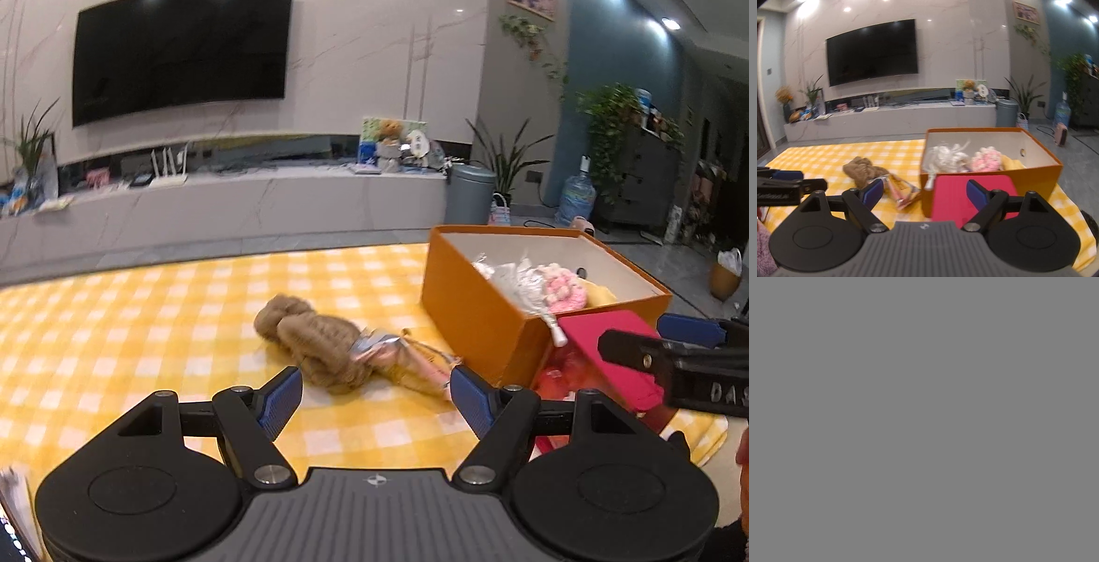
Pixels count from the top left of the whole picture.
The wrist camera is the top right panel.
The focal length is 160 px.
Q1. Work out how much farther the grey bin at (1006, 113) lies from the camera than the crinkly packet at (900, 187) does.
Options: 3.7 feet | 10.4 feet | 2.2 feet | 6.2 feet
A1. 3.7 feet

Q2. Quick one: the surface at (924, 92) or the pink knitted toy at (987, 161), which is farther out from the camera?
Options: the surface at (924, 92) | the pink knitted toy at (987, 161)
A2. the surface at (924, 92)

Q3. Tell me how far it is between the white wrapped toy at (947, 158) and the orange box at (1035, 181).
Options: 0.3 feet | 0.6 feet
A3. 0.6 feet

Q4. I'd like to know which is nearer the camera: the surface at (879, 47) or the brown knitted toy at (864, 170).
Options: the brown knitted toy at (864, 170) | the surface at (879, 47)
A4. the brown knitted toy at (864, 170)

